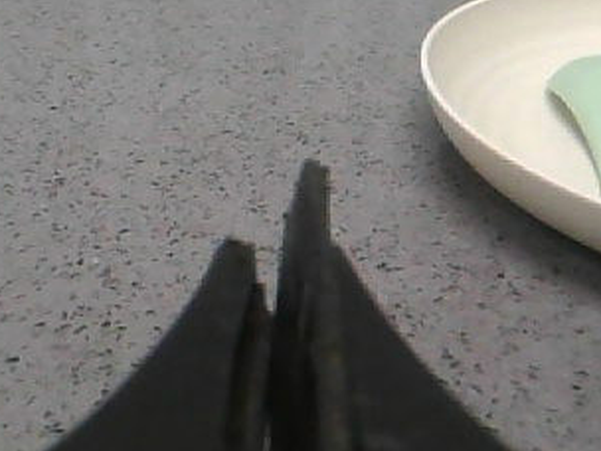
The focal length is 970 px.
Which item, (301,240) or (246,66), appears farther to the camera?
(246,66)

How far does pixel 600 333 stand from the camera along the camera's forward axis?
0.26 metres

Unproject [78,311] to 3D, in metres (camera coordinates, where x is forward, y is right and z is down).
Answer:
(0.258, -0.058, 0.022)

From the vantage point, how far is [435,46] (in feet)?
1.16

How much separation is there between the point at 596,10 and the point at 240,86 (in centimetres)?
16.3

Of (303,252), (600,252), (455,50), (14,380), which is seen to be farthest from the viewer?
(455,50)

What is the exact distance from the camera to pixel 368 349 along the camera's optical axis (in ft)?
0.31

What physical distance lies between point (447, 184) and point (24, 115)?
157 millimetres

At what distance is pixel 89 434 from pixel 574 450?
0.17m

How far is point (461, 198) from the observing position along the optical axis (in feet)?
1.04

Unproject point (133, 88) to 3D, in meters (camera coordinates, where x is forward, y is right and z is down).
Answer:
(0.384, -0.067, -0.055)

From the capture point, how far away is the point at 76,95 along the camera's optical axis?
1.228 feet

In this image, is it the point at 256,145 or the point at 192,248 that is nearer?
the point at 192,248

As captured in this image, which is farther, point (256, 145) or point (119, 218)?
point (256, 145)

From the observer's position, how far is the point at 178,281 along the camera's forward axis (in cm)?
27.1

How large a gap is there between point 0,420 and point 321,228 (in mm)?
133

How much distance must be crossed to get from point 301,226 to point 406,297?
0.15 metres

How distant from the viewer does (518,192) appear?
11.35 inches

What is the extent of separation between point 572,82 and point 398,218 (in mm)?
106

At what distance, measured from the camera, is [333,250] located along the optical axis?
115 millimetres

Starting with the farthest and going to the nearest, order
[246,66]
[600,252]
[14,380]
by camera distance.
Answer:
[246,66] → [600,252] → [14,380]

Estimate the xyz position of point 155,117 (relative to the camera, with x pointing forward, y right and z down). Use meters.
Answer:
(0.360, -0.054, -0.040)

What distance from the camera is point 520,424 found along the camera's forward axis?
23.0cm
